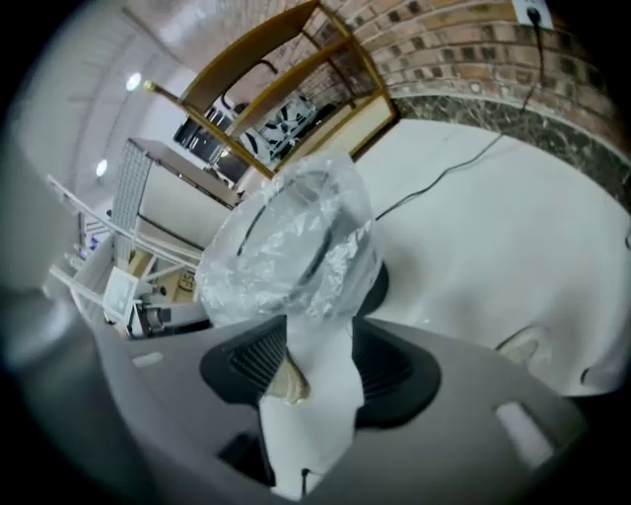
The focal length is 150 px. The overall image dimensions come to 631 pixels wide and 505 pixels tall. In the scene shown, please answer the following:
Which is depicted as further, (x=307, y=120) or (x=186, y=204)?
(x=186, y=204)

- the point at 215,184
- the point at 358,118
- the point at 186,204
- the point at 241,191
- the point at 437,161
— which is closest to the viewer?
the point at 437,161

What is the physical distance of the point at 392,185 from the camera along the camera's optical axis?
0.429 m

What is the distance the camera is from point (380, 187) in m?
0.460

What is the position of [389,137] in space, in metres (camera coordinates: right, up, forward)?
(0.328, 0.493, 0.543)

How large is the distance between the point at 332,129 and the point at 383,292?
1.976 ft

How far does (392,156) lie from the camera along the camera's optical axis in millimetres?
483

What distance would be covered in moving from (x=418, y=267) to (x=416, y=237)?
77 millimetres

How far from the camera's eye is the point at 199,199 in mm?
1592

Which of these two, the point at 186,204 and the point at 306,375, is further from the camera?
the point at 186,204

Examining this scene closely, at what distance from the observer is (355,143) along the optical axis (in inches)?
21.90

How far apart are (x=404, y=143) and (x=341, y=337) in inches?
28.08

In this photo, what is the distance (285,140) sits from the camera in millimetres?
1137

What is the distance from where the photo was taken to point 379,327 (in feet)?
0.265

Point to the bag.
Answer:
(291,248)

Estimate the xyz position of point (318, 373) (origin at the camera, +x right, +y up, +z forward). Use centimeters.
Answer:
(0.5, -32.4, 31.4)

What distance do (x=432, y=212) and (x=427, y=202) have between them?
36 mm

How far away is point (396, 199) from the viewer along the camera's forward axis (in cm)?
40.0
